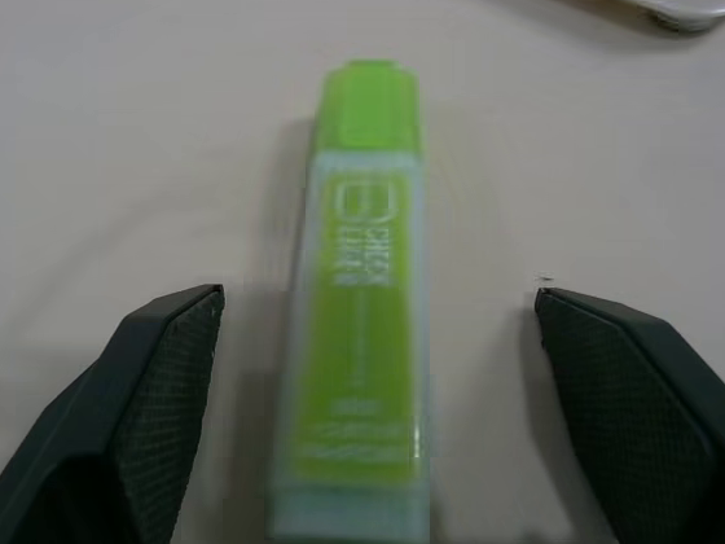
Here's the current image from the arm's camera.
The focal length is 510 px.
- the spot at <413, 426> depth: 7.4 cm
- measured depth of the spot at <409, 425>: 7.4 cm
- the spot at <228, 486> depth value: 8.5 cm
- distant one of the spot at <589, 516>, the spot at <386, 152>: The spot at <386, 152>
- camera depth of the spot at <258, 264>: 11.3 cm
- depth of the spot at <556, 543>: 8.2 cm
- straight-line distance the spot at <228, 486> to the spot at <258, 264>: 4.7 cm
